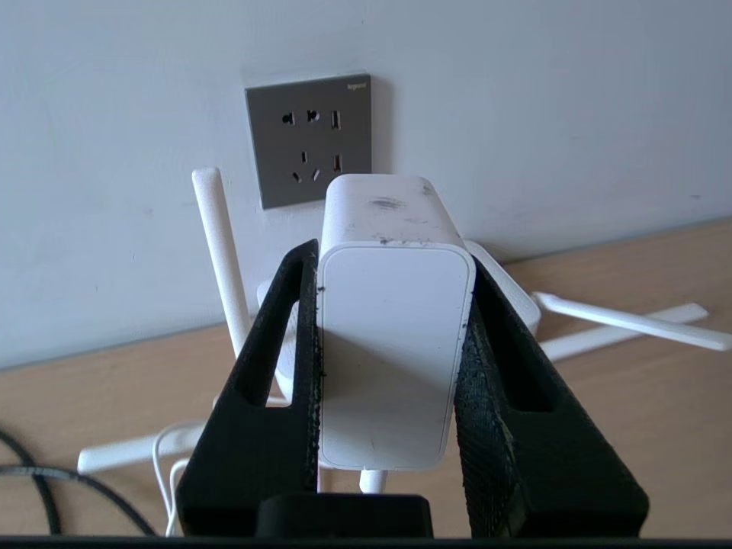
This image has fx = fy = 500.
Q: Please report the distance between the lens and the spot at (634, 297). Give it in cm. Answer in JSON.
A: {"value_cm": 44.1}
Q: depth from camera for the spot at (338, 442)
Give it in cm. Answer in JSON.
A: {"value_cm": 11.1}
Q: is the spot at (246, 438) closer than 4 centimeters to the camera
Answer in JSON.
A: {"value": false}
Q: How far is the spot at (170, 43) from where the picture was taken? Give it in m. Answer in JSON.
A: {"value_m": 0.288}
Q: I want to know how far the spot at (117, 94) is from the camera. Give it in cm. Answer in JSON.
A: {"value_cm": 29.3}
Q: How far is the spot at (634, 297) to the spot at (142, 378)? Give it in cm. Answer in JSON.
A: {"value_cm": 41.2}
